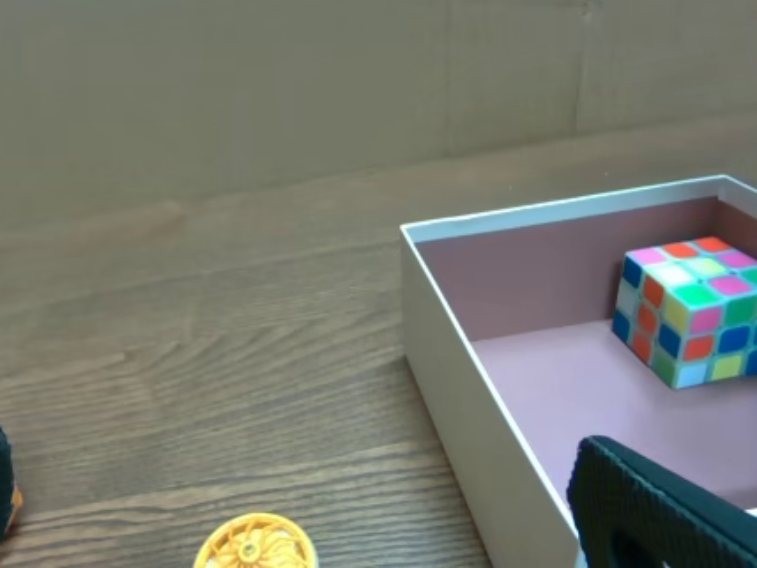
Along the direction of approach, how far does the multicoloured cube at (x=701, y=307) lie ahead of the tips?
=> 17.0 centimetres
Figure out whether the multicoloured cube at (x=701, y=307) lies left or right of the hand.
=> Right
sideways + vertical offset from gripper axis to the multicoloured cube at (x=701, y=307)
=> Right: 20.1 centimetres, down: 7.6 centimetres
